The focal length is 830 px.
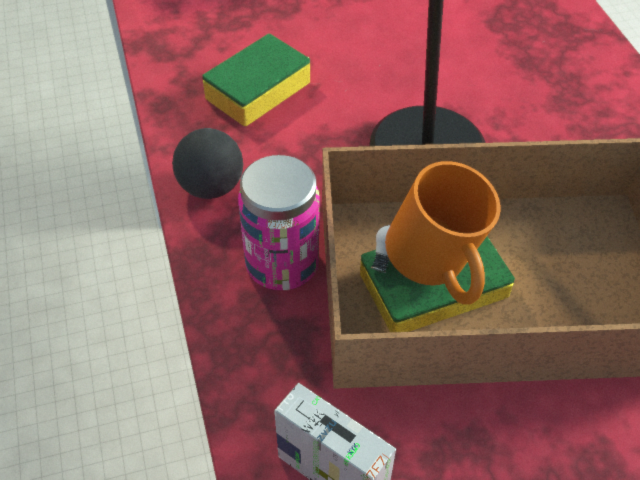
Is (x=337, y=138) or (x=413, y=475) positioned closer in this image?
(x=413, y=475)

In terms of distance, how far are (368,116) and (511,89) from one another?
163mm

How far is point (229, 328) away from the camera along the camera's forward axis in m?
0.708

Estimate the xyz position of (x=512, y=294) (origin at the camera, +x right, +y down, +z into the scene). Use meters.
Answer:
(0.169, 0.048, 0.727)

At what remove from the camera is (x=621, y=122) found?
868mm

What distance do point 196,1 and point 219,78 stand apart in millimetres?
188

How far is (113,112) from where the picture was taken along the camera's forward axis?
5.738ft

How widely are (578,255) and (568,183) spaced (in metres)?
0.074

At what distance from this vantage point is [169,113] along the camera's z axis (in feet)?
2.867

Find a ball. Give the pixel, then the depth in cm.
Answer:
[207, 163], 74.9 cm

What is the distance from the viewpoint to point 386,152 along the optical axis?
2.427 feet

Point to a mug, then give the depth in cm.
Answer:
(436, 245), 62.7 cm

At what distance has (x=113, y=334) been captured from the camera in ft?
4.617

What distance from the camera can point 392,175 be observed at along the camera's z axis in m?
0.764

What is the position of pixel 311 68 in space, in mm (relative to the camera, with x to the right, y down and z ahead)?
(-9, -191, 920)

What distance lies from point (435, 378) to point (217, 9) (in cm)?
54.6

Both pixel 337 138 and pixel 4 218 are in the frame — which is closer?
pixel 337 138

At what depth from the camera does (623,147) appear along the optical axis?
749 millimetres

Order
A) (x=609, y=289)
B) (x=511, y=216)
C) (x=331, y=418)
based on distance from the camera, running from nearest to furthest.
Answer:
(x=331, y=418), (x=609, y=289), (x=511, y=216)
